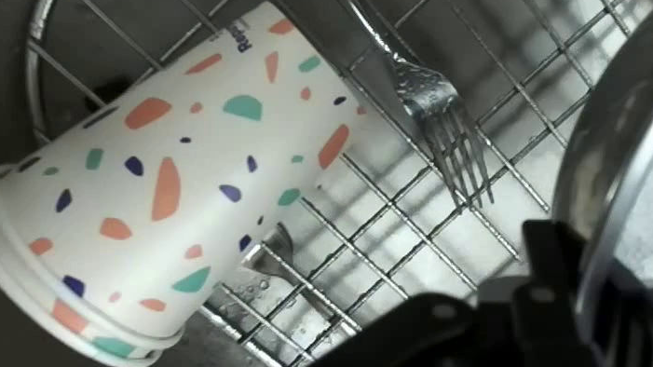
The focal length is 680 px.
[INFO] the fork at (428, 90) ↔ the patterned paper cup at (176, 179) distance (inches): 4.9
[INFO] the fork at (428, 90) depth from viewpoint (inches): 11.8
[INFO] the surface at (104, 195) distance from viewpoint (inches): 8.9
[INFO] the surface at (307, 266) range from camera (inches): 13.4
